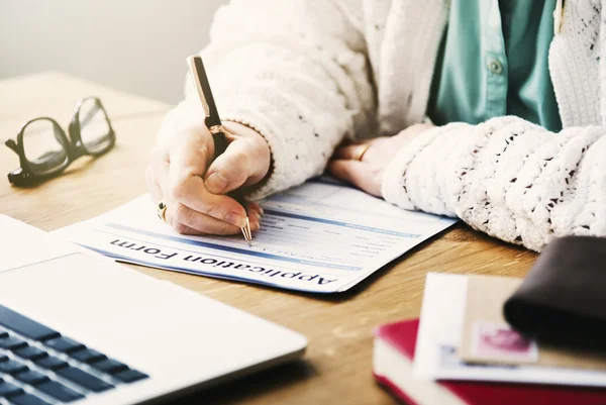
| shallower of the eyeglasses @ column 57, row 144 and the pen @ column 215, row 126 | The pen |
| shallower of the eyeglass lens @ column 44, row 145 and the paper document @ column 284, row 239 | The paper document |
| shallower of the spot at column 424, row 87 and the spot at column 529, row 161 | The spot at column 529, row 161 |
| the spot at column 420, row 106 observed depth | 100.4 cm |
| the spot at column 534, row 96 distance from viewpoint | 93.6 cm |
